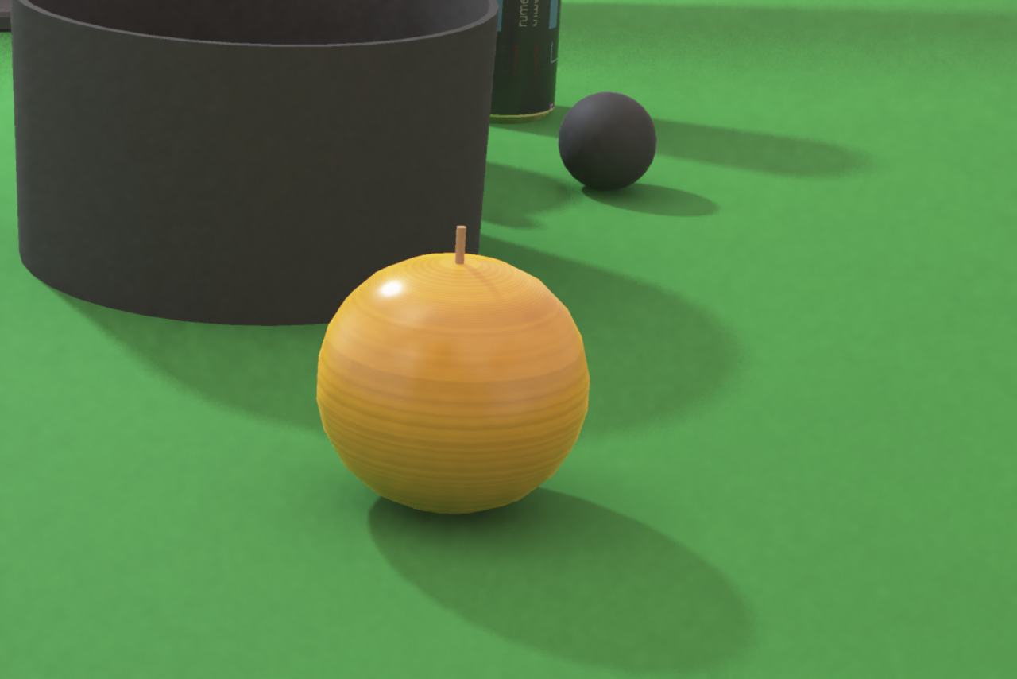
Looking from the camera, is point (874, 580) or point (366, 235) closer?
point (874, 580)

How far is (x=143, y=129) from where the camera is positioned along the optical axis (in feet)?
2.656

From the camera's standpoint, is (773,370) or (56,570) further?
(773,370)

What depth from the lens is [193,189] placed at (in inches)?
31.99

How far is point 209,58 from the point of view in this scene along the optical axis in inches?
31.37

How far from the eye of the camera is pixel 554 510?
69.5cm

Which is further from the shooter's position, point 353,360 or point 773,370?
point 773,370

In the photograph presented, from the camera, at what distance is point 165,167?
2.664 ft

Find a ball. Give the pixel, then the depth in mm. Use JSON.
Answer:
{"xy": [607, 141], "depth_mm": 988}

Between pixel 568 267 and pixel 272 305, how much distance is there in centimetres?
13.1

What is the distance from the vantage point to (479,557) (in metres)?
0.662

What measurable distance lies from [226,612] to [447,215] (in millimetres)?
264

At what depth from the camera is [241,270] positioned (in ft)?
2.696

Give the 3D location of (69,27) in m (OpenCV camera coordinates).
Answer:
(-0.143, -0.102, 0.813)

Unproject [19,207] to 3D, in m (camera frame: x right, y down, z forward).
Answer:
(-0.171, -0.046, 0.875)

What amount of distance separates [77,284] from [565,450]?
237 mm

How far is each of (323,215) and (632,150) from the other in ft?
0.675

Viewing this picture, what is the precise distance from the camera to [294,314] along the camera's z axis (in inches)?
32.69
